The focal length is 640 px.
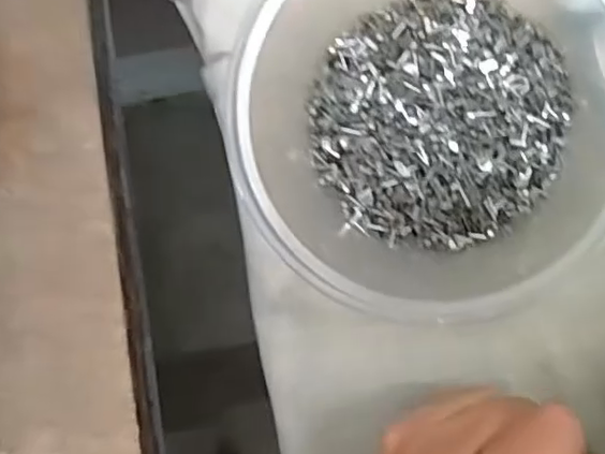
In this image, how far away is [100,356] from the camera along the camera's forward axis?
0.276m

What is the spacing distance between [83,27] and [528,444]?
0.229 metres

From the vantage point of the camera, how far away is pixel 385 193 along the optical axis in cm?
25.5

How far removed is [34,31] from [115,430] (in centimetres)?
16.0

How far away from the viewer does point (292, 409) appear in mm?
294

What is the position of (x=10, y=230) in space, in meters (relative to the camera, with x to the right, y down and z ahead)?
(-0.110, -0.001, 0.283)

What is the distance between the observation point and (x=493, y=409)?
211 mm

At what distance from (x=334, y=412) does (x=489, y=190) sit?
11.5cm

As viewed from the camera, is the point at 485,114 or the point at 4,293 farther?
the point at 4,293

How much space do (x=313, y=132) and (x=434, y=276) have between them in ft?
0.257

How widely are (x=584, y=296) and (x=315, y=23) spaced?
159mm

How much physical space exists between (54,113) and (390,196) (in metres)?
0.138

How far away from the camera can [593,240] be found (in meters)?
0.196

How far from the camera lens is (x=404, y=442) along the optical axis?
218mm

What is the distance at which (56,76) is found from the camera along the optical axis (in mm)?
277

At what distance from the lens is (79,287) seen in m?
0.276

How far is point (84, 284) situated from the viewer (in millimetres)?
275

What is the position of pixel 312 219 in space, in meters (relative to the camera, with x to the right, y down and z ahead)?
(0.006, -0.004, 0.264)

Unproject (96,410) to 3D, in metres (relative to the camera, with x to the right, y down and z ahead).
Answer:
(-0.074, 0.067, 0.277)
